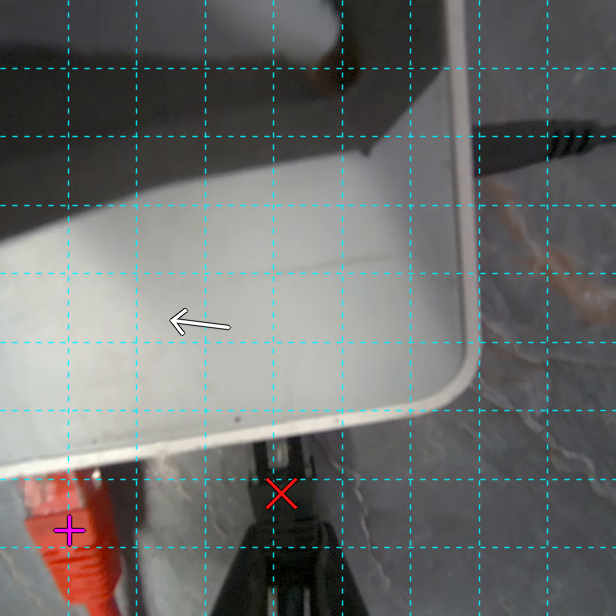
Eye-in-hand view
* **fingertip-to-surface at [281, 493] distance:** 2.2 cm
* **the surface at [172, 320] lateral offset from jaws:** Left 1.8 cm
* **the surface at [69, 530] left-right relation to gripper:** Left
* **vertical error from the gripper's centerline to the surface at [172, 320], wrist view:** Up 5.7 cm
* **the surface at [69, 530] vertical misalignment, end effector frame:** Up 1.1 cm
